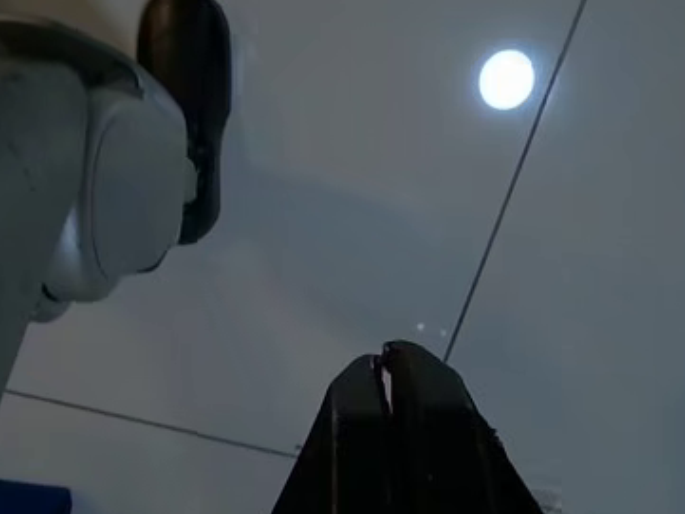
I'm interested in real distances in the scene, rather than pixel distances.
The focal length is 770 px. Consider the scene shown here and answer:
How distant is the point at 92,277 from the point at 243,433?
1.458 feet

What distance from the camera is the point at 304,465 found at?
84mm

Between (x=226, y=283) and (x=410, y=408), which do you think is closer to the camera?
(x=410, y=408)

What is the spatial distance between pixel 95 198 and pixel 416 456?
0.205 metres

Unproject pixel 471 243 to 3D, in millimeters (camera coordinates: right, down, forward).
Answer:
(108, -12, 651)

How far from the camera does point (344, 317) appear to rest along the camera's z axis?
2.195 ft

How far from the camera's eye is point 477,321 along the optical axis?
681 millimetres

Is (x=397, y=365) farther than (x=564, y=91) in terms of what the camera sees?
No

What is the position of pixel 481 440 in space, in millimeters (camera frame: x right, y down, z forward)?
(15, 20, 84)

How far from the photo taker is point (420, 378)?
3.63 inches

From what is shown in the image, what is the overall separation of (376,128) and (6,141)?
448mm

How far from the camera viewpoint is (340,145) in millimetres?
613

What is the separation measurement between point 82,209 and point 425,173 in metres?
0.405

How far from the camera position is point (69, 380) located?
66.7cm

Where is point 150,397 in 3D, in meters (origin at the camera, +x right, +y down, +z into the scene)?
(-0.169, 0.124, 0.677)

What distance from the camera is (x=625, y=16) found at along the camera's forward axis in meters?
0.583

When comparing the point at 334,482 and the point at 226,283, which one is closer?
the point at 334,482

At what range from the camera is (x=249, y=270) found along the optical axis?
64.6 centimetres

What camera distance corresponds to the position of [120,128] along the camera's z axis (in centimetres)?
27.2

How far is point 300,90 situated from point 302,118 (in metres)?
0.023

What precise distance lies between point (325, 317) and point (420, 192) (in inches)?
5.36
